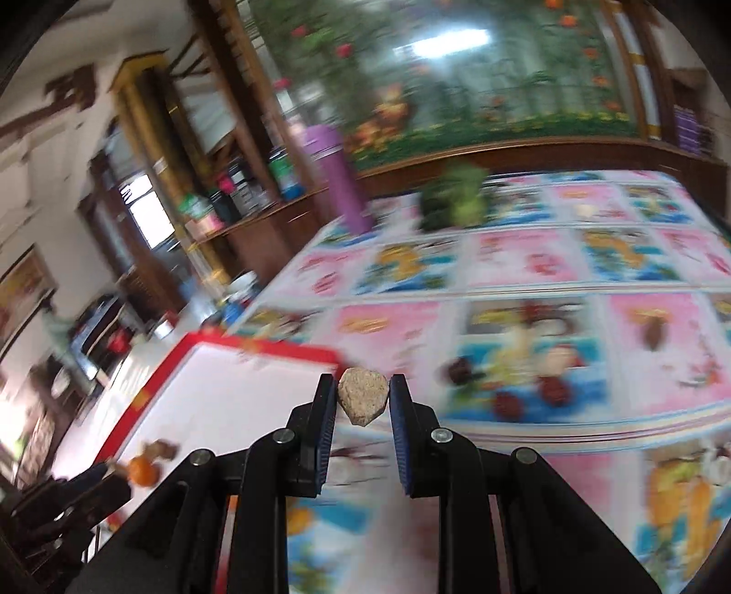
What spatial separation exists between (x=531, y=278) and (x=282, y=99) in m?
1.516

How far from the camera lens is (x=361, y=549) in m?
0.121

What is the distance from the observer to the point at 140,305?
319.2 centimetres

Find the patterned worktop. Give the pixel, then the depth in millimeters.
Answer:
(571,261), 243 millimeters

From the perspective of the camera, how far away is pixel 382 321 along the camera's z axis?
0.288 m

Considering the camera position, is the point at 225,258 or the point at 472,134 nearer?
the point at 472,134

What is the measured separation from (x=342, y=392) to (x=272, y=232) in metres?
1.498

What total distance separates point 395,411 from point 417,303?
0.202m

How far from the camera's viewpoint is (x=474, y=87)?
876 millimetres

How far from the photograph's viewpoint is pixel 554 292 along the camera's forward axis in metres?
0.222

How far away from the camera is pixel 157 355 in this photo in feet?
7.658

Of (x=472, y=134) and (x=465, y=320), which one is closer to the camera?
(x=465, y=320)

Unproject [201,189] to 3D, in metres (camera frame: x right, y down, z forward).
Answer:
(-1.220, -0.906, 1.752)

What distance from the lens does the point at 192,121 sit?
155.9cm

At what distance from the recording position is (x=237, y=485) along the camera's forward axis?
0.210ft

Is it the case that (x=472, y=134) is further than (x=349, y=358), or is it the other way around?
(x=472, y=134)

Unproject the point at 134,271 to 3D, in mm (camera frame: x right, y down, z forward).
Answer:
(-3152, -517, 2925)

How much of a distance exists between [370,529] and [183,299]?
3877 millimetres
